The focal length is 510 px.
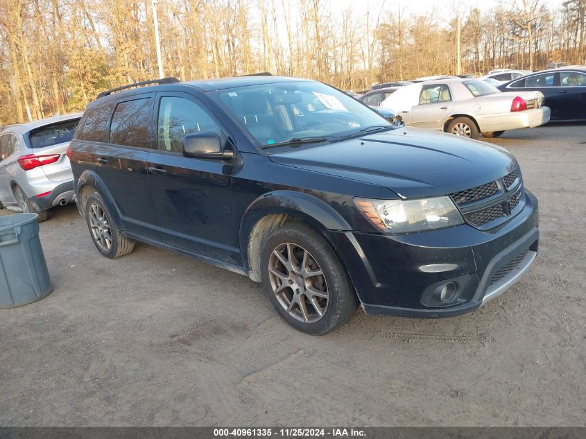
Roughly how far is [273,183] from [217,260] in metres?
1.06

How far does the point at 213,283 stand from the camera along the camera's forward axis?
15.6ft

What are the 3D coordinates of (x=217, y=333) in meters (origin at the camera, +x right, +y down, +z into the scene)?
(-0.56, 0.85, 3.78)

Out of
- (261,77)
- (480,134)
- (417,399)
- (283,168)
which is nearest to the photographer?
(417,399)

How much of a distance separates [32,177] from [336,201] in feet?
19.6

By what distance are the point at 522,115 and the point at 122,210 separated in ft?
29.3

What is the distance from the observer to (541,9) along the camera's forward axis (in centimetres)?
3369

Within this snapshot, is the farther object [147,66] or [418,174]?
[147,66]

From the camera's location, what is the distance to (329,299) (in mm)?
3324

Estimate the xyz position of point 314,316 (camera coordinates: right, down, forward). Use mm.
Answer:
(151, 682, 3564)

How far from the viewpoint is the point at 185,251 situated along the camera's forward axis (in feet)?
14.9

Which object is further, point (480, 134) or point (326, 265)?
point (480, 134)

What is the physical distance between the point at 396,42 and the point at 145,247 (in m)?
32.6

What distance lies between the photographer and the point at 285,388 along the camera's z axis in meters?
3.03

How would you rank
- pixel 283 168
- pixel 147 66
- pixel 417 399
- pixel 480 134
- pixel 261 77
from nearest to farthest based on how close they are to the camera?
pixel 417 399 → pixel 283 168 → pixel 261 77 → pixel 480 134 → pixel 147 66

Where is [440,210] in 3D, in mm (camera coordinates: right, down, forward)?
(874, -53, 3002)

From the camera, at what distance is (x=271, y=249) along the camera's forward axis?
3609mm

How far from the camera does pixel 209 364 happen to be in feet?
11.1

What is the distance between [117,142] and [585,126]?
1266 centimetres

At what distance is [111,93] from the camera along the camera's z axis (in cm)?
602

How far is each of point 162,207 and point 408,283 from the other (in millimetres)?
2487

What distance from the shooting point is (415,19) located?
35469mm

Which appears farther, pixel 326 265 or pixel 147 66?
pixel 147 66
